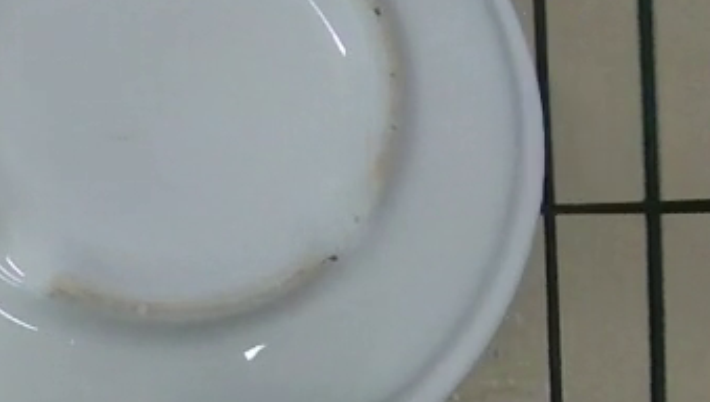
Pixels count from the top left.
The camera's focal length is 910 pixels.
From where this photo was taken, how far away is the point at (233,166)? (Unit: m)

0.113 m

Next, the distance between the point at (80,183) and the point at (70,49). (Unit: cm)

1.7 cm

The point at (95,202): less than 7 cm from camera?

No

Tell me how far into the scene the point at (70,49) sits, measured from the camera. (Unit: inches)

4.4 in

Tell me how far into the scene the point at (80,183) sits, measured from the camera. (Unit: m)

0.108 m

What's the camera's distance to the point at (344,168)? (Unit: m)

0.116 m

